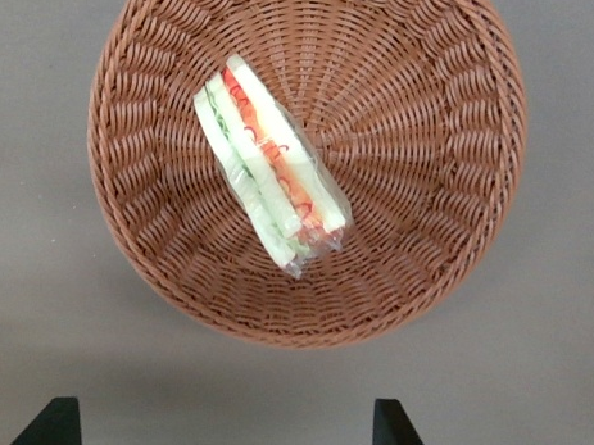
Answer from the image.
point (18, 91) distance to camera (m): 0.373
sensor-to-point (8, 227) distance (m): 0.403
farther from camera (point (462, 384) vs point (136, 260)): point (462, 384)
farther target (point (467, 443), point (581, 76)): point (467, 443)
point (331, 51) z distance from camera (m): 0.358
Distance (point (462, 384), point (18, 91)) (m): 0.448
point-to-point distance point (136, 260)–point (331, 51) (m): 0.205
